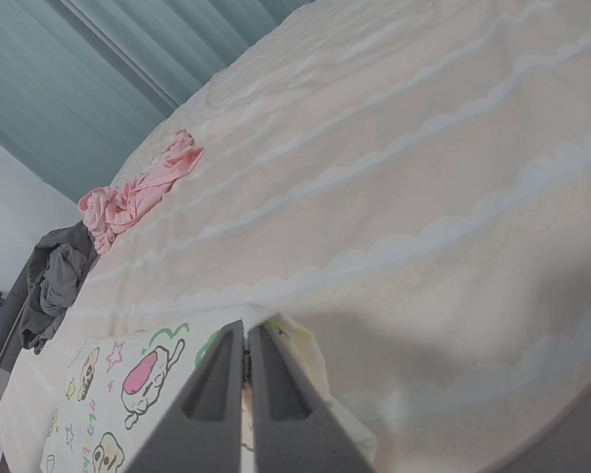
camera distance: the spot at pixel 458,139 less than the spot at pixel 122,124? -> yes
Would you say the spot at pixel 89,77 or the spot at pixel 435,329 is farther from the camera? -> the spot at pixel 89,77
distance from camera to the spot at pixel 458,109, in centimetres? -> 15.6 cm
Roughly how far is the spot at pixel 28,175 from the spot at pixel 122,124 in the actual scene, in centimetres? -> 129.0 cm
Can you tell how far the spot at pixel 28,175 is from the camera, in centimetres? -> 143.4 cm
Please report the distance between the lens and the spot at pixel 436,139. [centimetres] -> 15.8 cm
